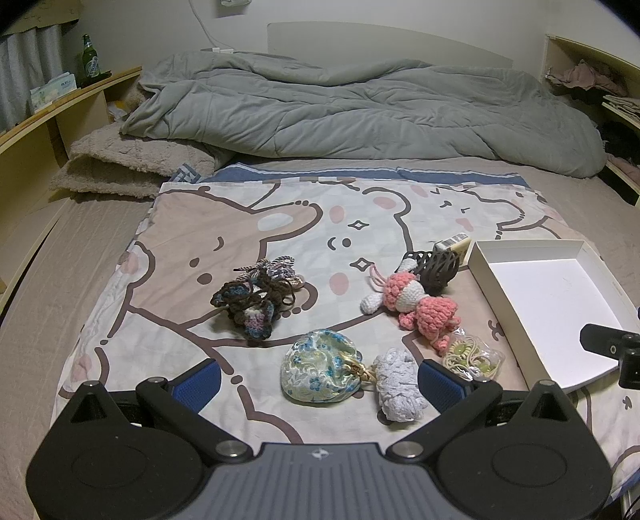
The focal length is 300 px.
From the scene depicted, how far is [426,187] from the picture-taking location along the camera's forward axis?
61.7 cm

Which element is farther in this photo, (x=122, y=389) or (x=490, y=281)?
(x=490, y=281)

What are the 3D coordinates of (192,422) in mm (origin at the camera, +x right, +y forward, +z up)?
(-35, 71, -35)

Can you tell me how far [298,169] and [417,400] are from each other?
63.1cm

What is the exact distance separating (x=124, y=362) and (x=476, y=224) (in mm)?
654

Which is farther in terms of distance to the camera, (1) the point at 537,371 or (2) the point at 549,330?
(2) the point at 549,330

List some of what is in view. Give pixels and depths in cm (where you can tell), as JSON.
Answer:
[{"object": "pink crochet doll", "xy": [416, 304], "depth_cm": 36.6}, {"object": "green bottle", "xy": [90, 60]}, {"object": "folded beige blanket", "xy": [132, 164], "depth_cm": 56.8}, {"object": "cartoon-bear cloth", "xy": [248, 224], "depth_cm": 53.4}, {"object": "floral brocade pouch", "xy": [318, 370], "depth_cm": 31.2}, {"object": "yellow box", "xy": [454, 244], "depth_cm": 42.4}]

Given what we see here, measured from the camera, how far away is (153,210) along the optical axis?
1.721 feet

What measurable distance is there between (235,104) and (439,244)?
61.2 centimetres

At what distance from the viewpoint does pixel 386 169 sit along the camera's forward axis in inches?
27.71

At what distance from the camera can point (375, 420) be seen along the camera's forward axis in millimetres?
296

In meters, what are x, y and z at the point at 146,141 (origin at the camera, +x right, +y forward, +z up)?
(-0.428, 0.577, 0.375)

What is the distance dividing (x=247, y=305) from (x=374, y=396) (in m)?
0.18

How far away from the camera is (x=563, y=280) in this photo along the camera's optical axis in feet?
1.41

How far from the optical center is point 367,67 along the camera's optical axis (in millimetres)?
872

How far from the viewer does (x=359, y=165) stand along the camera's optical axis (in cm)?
73.3

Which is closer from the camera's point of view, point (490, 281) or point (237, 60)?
point (490, 281)

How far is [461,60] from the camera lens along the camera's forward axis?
0.93 metres
